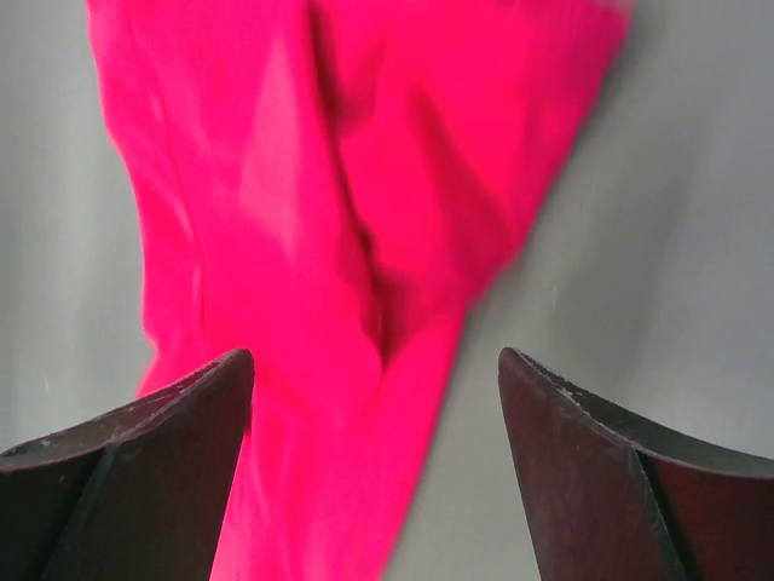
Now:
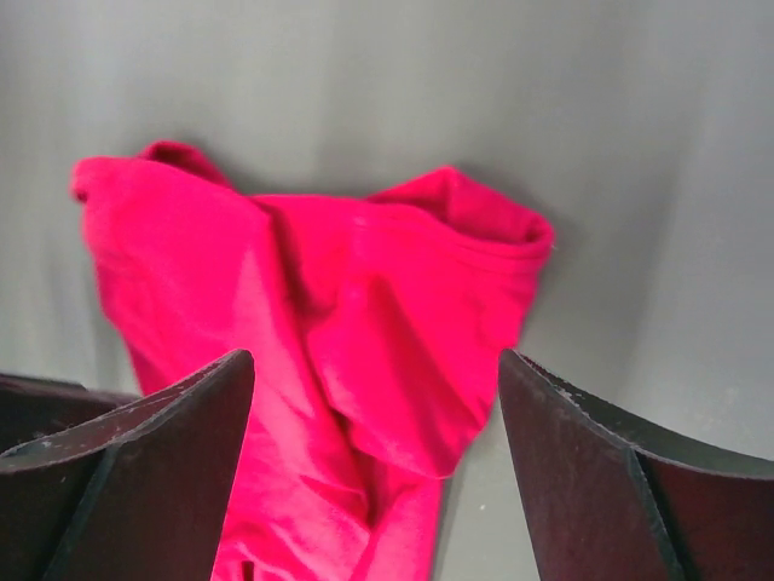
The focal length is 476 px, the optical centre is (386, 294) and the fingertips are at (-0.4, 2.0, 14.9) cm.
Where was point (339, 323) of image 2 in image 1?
[374, 128]
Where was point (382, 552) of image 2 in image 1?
[391, 388]
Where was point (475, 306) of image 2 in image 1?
[528, 102]
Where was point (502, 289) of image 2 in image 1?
[562, 83]
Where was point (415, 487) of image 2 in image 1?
[433, 325]
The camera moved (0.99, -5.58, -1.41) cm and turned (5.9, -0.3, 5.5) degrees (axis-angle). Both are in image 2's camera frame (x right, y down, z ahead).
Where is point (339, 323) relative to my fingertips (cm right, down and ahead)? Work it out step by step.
In image 1: (374, 128)
Lens distortion: small
Corrected for the turn = (374, 128) rotated by (-5.9, 0.3, -5.5) degrees = (364, 183)
Parallax in y = 183 - 323 = -140 px
Pixels from centre = 183 - 294 = -111 px
Depth = (focal length · move down - pixels from centre · move ahead) / parallax = (476 · (-5.58) - (-111) · (-1.41)) / (-140) = (-2656.08 - 156.51) / (-140) = -2812.59 / (-140) = 20.1 cm
Right of the camera = (x - centre x) · depth / focal length = (339 - 386) · 20.1 / 476 = -2.0 cm
Down from the camera = (y - centre y) · depth / focal length = (323 - 294) · 20.1 / 476 = 1.2 cm
From the fingertips = (right, down, depth) - fingertips = (-2.0, 1.2, 20.1) - (-0.4, 2.0, 14.9) = (-1.6, -0.8, 5.2) cm
Between the fingers? no
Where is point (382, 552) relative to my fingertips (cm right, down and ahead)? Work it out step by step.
In image 1: (391, 388)
Lens distortion: small
Corrected for the turn = (391, 388) rotated by (-5.9, 0.3, -5.5) degrees = (405, 439)
Parallax in y = 439 - 552 = -113 px
Pixels from centre = 439 - 294 = 145 px
Depth = (focal length · move down - pixels from centre · move ahead) / parallax = (476 · (-5.58) - 145 · (-1.41)) / (-113) = (-2656.08 - (-204.45)) / (-113) = -2451.63 / (-113) = 21.7 cm
Right of the camera = (x - centre x) · depth / focal length = (382 - 386) · 21.7 / 476 = -0.2 cm
Down from the camera = (y - centre y) · depth / focal length = (552 - 294) · 21.7 / 476 = 11.8 cm
From the fingertips = (right, down, depth) - fingertips = (-0.2, 11.8, 21.7) - (-0.4, 2.0, 14.9) = (0.2, 9.8, 6.8) cm
Between the fingers? no
